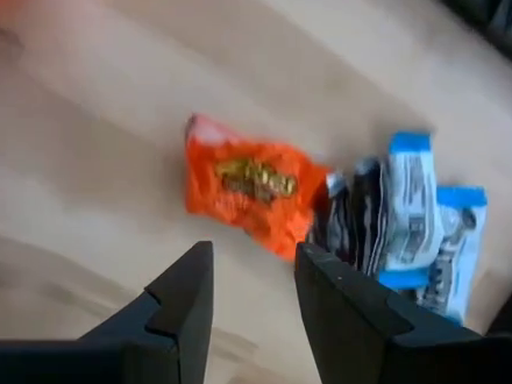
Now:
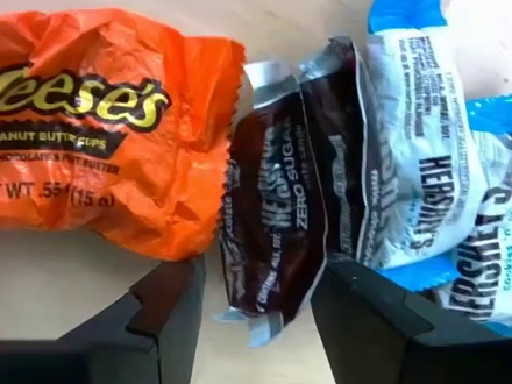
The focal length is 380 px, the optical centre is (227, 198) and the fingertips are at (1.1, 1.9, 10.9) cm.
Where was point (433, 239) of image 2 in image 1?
[413, 258]
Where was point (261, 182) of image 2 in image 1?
[328, 225]
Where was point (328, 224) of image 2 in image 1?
[358, 244]
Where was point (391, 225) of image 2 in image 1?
[391, 245]
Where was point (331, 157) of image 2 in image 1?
[364, 209]
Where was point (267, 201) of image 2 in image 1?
[329, 234]
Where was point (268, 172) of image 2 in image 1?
[331, 220]
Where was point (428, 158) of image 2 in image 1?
[413, 217]
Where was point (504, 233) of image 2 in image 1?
[455, 261]
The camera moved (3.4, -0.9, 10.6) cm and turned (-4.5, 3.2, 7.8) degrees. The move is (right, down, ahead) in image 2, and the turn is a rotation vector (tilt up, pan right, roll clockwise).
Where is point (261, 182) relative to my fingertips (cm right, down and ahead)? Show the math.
Match in image 1: (328, 225)
Lens distortion: small
With the camera's turn undone = (328, 225) rotated by (4.5, -3.2, -7.8) degrees = (306, 183)
Disparity in x = 306 - 261 = 45 px
Pixels from centre = 306 - 227 = 79 px
Depth = (focal length · move right - pixels from centre · move ahead) / disparity = (380 · 3.4 - 79 · 10.6) / 45 = (1292 - 837.4) / 45 = 454.6 / 45 = 10.1 cm
Right of the camera = (x - centre x) · depth / focal length = (261 - 227) · 10.1 / 380 = 0.9 cm
Down from the camera = (y - centre y) · depth / focal length = (182 - 198) · 10.1 / 380 = -0.4 cm
Offset = (right, down, depth) - fingertips = (0.9, -0.4, 10.1) - (1.1, 1.9, 10.9) = (-0.2, -2.3, -0.8) cm
Between the fingers? no
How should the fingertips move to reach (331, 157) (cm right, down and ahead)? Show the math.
Match in image 1: (364, 209)
Lens distortion: small
With the camera's turn undone = (364, 209) rotated by (4.5, -3.2, -7.8) degrees = (339, 162)
Disparity in x = 339 - 331 = 8 px, too small to triangulate
Estimated depth ≈ 9.0 cm
Right of the camera = (x - centre x) · depth / focal length = (331 - 227) · 9.0 / 380 = 2.5 cm
Down from the camera = (y - centre y) · depth / focal length = (157 - 198) · 9.0 / 380 = -1.0 cm
Offset = (right, down, depth) - fingertips = (2.5, -1.0, 9.0) - (1.1, 1.9, 10.9) = (1.4, -2.9, -1.9) cm
Between the fingers? no
